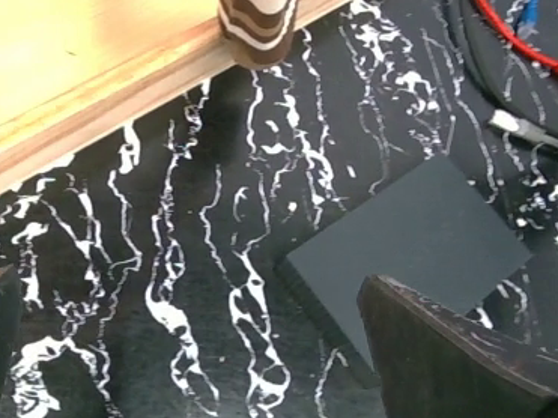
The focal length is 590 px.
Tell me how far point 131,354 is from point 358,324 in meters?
0.143

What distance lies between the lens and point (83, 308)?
1.153ft

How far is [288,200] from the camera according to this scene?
1.408ft

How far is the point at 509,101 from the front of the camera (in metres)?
0.538

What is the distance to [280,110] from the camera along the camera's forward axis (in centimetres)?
46.1

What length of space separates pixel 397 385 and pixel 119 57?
367mm

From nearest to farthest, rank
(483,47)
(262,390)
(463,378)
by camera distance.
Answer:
(463,378), (262,390), (483,47)

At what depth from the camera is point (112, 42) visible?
0.435 metres

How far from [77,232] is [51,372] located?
0.296 ft

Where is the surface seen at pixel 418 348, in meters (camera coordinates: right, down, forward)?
(0.027, 0.027, 0.120)

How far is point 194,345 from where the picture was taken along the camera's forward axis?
0.364 m

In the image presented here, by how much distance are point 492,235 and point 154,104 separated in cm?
26.0

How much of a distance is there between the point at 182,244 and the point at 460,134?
25.7 cm

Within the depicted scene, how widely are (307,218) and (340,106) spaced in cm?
10.8

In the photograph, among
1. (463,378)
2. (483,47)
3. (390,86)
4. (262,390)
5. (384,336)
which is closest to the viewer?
(463,378)

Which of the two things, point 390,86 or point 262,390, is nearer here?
point 262,390

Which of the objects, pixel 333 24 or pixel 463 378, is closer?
pixel 463 378

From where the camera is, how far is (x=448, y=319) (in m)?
0.116

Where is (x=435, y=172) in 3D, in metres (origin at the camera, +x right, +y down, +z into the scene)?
(0.113, -0.027, 0.447)

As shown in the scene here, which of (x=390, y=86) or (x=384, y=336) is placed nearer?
(x=384, y=336)

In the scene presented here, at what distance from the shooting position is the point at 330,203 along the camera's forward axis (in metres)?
0.439

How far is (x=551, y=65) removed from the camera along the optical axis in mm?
569

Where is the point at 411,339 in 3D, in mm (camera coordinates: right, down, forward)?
(26, 26, 123)
